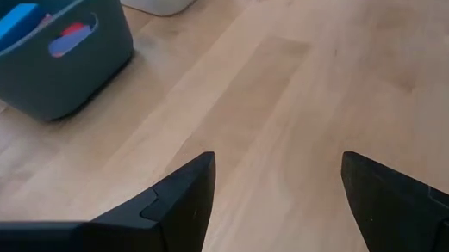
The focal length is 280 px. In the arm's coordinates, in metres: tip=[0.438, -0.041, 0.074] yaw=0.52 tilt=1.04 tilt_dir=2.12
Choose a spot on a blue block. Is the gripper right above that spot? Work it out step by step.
Blue block: pixel (21, 21)
Spot straight below the gripper: (275, 231)
Error right in the picture ≈ -0.236 m
Error up in the picture ≈ 0.191 m
Picture right, in the arm's axes = (cos(yaw), sin(yaw)) = (cos(0.52), sin(0.52)) = (0.868, 0.497)
Picture up, in the arm's axes = (-sin(yaw), cos(yaw)) = (-0.497, 0.868)
Move = error right × picture right + error up × picture up = -0.236 × (0.868, 0.497) + 0.191 × (-0.497, 0.868) = (-0.300, 0.048) m
New position = tip + move = (0.438, -0.041) + (-0.300, 0.048) = (0.138, 0.007) m
Distance to move = √((-0.300)² + 0.048²) = 0.304 m
Lined up (within 0.02 m)? 0.304 ≥ 0.02, so no
